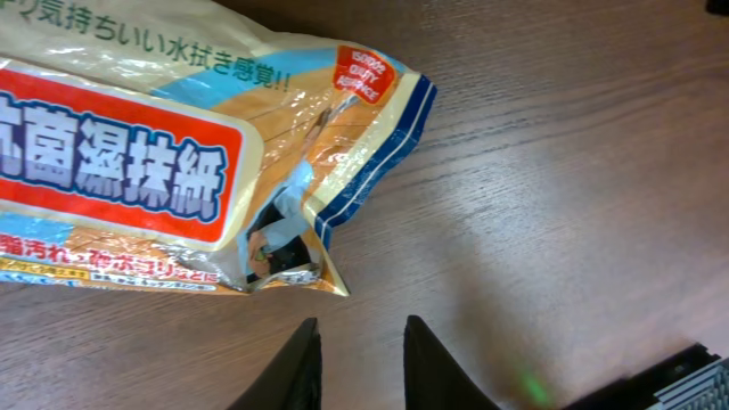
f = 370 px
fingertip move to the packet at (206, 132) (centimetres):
5.1 to the left / 4.0 up / 4.8 forward
